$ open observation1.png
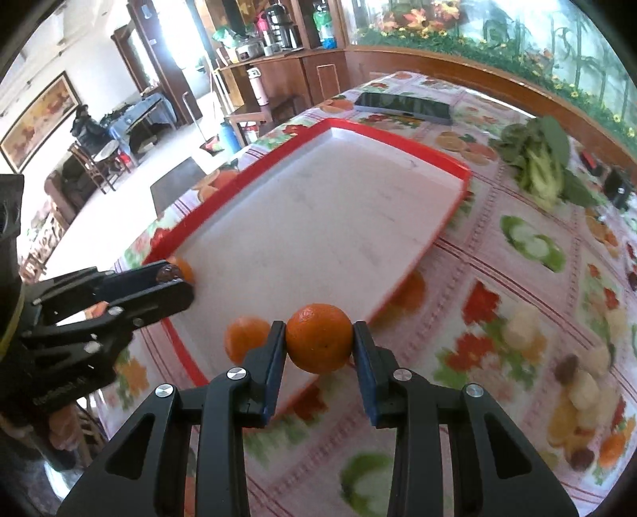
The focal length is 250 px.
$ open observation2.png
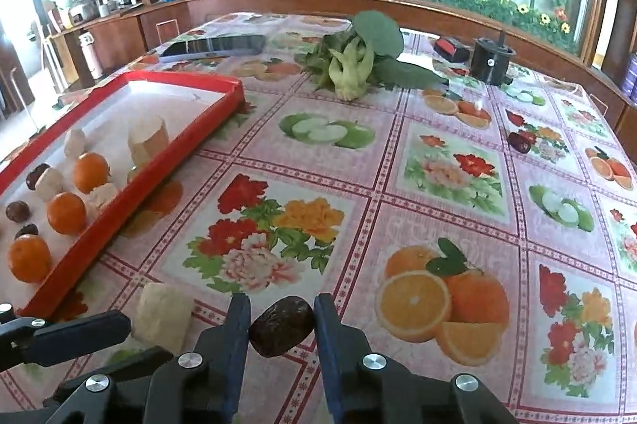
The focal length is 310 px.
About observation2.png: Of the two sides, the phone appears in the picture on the left.
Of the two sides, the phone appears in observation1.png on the right.
